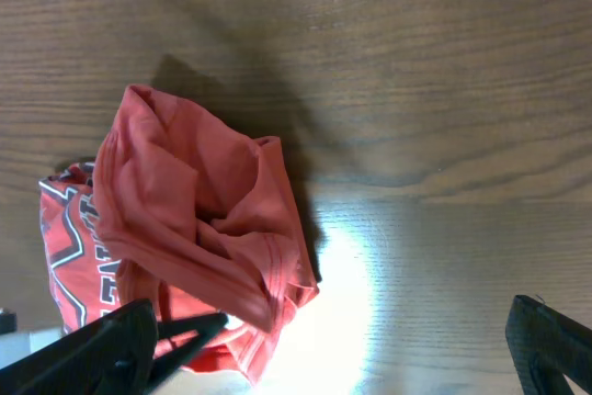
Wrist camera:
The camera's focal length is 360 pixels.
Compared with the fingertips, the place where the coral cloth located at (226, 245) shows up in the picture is higher.
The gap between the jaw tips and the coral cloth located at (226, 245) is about 16.0 cm.
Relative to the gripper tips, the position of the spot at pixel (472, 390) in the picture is lower.
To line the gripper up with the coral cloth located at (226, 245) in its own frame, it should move 7.0 cm to the left and 5.9 cm down.
